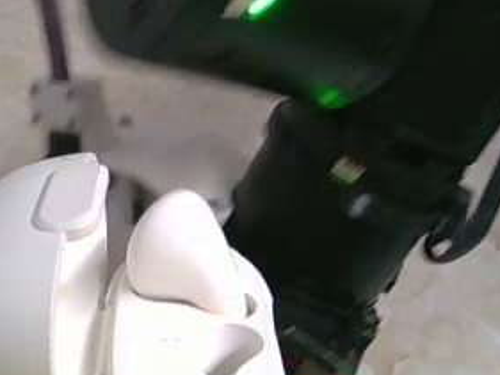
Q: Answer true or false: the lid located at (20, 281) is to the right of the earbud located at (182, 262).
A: false
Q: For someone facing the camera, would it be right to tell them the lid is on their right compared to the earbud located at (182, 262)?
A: yes
